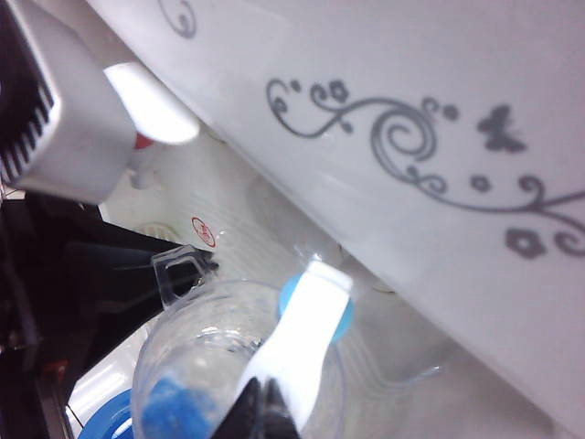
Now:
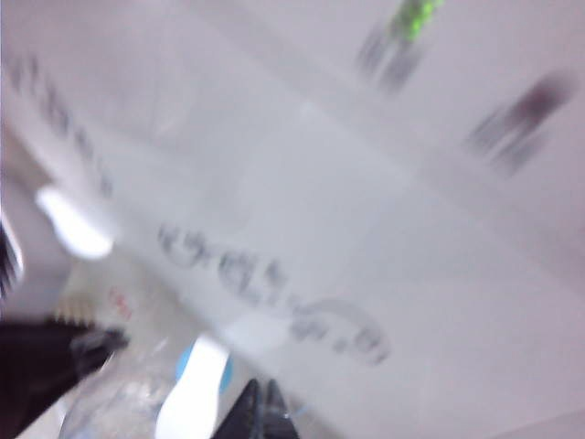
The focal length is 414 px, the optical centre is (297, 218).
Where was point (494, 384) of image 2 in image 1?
out of view
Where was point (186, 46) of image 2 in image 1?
out of view
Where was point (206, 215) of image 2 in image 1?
[365, 27]
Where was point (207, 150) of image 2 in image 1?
out of view
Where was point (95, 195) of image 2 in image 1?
[174, 48]
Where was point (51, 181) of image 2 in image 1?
[119, 47]
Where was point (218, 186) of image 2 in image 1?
out of view
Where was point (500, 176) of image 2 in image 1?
out of view
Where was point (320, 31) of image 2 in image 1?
out of view
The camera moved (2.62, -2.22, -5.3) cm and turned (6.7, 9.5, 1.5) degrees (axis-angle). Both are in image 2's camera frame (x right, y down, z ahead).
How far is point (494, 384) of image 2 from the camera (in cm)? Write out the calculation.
Match in image 1: out of view, so can't triangulate
Estimated depth ≈ 9.6 cm
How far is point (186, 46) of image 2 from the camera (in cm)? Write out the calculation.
Match in image 1: out of view, so can't triangulate
Estimated depth ≈ 9.8 cm
